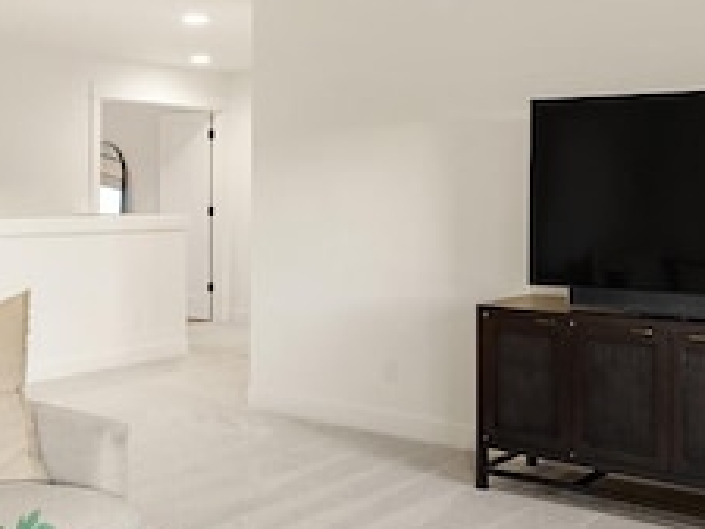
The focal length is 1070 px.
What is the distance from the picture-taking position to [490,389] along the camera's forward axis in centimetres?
445

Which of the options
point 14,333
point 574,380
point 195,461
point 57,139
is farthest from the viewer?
point 57,139

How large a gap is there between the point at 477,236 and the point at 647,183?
117 centimetres

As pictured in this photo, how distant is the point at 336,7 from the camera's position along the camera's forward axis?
571 cm

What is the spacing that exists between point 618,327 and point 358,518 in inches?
49.0

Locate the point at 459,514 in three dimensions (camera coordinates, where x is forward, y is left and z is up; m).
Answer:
(4.12, -0.42, -0.99)

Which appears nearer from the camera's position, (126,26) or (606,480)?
(606,480)

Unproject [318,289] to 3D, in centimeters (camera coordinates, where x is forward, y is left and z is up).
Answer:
(589, 19, -15)

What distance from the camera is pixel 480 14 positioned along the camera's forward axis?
16.8 ft

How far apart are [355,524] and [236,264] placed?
648 cm

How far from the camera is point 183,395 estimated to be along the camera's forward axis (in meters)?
6.59

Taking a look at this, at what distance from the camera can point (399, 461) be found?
4.95 m

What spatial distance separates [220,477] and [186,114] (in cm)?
621

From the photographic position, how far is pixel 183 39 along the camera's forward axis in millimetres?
7738

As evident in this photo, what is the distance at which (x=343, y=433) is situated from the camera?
5.52 m

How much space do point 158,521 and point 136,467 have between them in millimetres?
854

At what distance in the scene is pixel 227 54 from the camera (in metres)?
8.63

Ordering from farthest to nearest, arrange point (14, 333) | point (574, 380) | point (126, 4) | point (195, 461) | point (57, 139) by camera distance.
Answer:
point (57, 139)
point (126, 4)
point (195, 461)
point (574, 380)
point (14, 333)

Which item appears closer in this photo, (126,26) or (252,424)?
(252,424)

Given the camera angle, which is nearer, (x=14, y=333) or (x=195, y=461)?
(x=14, y=333)

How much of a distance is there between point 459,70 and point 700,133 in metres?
1.53

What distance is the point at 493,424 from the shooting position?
443 cm

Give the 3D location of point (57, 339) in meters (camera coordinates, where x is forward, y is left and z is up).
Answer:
(7.22, 1.99, -0.52)
